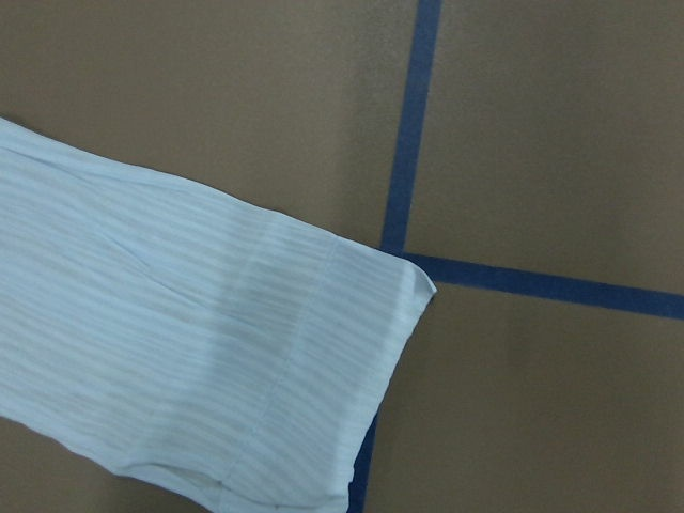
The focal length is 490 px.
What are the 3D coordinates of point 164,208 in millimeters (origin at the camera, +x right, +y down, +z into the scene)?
(-75, -19, 206)

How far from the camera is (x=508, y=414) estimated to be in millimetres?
200

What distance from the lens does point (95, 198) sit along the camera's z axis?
207 millimetres

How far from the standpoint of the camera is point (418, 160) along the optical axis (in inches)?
8.17

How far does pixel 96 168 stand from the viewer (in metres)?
0.21

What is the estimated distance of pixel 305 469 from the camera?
0.19m

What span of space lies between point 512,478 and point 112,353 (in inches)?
6.69

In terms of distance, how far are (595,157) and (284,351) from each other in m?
0.15

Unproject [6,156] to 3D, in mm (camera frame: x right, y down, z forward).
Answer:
(-144, -42, 212)

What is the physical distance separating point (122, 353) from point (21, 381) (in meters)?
0.04

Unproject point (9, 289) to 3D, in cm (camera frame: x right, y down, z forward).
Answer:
(-14.0, 1.4, 20.7)

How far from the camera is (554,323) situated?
201mm

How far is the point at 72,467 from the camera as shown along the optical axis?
206 mm

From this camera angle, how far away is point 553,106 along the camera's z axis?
0.676ft

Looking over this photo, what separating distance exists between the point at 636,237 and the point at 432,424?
0.11 m

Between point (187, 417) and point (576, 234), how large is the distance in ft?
0.57

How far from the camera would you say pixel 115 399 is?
0.20m

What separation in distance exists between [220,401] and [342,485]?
5.8cm
